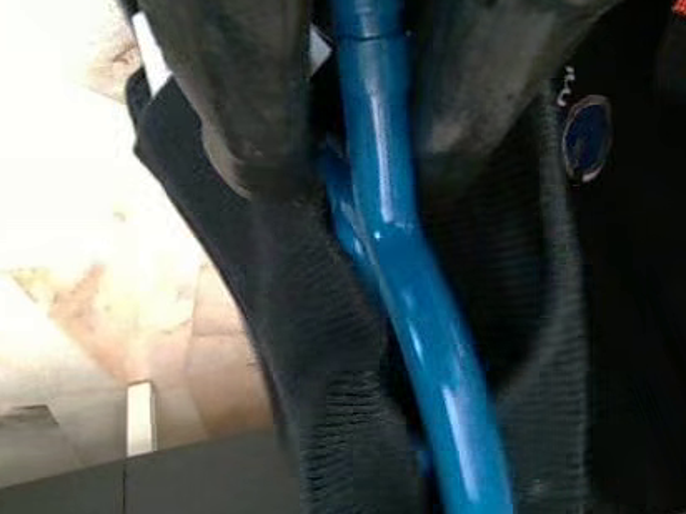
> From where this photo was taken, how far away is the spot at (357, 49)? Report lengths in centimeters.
6.9
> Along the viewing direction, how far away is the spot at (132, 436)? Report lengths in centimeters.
99.7
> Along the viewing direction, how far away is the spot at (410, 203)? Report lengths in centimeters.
7.5
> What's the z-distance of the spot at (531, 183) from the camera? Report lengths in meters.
0.089
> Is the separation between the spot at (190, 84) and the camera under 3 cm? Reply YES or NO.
NO
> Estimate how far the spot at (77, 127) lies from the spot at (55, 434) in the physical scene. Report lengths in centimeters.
55.3
